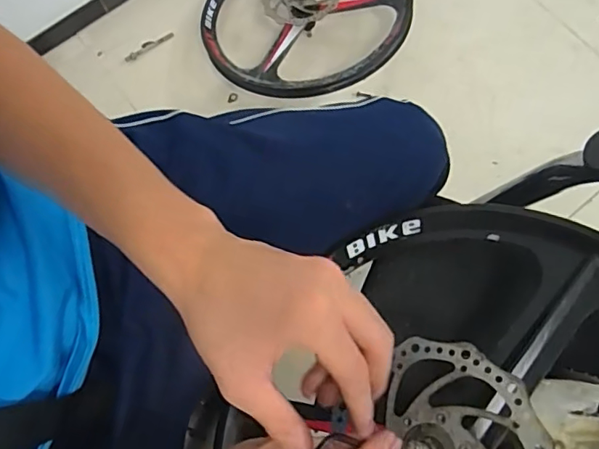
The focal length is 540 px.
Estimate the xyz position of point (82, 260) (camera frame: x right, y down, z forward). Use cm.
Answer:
(-17.6, 2.9, 43.7)

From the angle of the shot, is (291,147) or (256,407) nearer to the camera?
(256,407)

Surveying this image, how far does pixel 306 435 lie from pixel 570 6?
1190 mm

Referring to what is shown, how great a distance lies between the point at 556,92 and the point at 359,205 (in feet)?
2.547

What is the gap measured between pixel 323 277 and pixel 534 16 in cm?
110.7

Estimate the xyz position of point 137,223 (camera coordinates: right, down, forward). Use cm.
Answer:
(-9.0, -0.1, 29.9)

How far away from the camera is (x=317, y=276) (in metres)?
0.275

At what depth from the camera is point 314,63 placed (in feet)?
3.817

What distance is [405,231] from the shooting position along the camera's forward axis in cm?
50.9

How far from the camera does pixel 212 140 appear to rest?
18.53 inches

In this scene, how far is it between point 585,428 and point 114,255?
418mm

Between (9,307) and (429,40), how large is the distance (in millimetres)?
955

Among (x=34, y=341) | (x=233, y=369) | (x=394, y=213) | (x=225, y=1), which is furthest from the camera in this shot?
(x=225, y=1)

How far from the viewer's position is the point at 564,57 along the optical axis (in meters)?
1.110

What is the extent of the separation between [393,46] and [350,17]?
8.57 inches

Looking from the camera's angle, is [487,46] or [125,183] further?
[487,46]

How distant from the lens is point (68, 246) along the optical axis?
1.390 feet

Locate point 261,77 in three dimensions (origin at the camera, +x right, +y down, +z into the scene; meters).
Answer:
(-0.071, -0.271, 0.972)

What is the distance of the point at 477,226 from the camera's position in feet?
1.557

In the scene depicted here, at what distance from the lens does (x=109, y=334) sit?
0.459m

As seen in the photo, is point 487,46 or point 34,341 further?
point 487,46

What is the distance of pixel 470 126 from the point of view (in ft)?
3.447

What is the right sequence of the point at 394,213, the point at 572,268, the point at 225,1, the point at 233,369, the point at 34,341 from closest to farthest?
the point at 233,369, the point at 34,341, the point at 572,268, the point at 394,213, the point at 225,1
